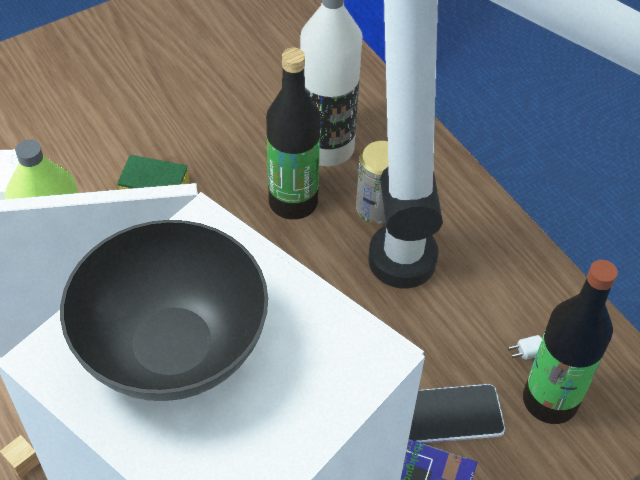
### what is distance of the bowl at 164,309 to the camera
Answer in feet.
around 2.9 feet

### Which of point 64,383 or the bottle at 293,143 is the shorter distance from the camera?
point 64,383

### quick check: point 369,94 or the block at 20,456 closer to cam?
the block at 20,456

### Depth reading at point 508,371? Answer in feet.
around 4.7 feet

### Along the viewing direction, how far away is point 368,38? Answer in feet.
around 8.7 feet

### Is point 536,405 set back farther from the camera than point 234,210? Return a boolean.
false

### distance camera point 316,357
Answer in feet.
around 2.9 feet

